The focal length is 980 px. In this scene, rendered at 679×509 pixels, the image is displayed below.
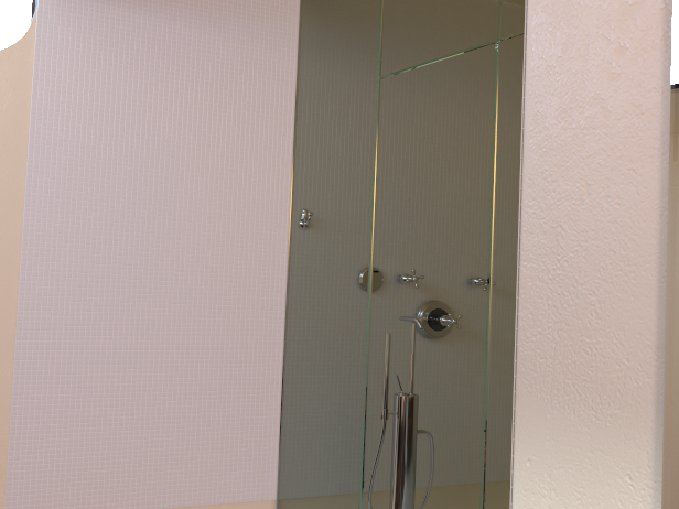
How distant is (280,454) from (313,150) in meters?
1.25

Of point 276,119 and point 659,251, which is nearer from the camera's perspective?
point 659,251

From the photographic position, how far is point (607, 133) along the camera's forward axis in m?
1.01

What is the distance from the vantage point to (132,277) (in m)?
3.72

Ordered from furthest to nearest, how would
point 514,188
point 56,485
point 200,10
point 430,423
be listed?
point 200,10 > point 56,485 > point 430,423 > point 514,188

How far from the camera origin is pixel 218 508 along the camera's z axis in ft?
12.8

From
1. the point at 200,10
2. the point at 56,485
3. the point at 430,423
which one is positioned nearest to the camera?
the point at 430,423

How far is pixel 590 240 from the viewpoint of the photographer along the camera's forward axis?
1019 millimetres

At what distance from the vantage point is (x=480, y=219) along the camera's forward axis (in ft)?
9.54

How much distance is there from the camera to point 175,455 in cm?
381

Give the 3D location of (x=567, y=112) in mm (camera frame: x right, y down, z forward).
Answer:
(248, -154, 1063)

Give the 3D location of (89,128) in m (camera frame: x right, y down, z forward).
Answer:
(-0.94, -0.47, 3.65)

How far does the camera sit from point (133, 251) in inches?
147

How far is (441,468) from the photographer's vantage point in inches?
119

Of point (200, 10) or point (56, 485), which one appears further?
point (200, 10)

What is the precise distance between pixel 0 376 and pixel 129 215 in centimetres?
75

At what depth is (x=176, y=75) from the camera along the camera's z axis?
12.6 ft

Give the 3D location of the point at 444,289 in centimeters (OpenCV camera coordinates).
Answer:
(33, 11, 305)

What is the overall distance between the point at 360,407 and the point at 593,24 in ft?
8.39

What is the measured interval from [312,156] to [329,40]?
18.3 inches

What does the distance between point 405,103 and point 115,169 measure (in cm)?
115

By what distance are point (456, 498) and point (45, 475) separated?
1557 mm

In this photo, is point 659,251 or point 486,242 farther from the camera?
point 486,242
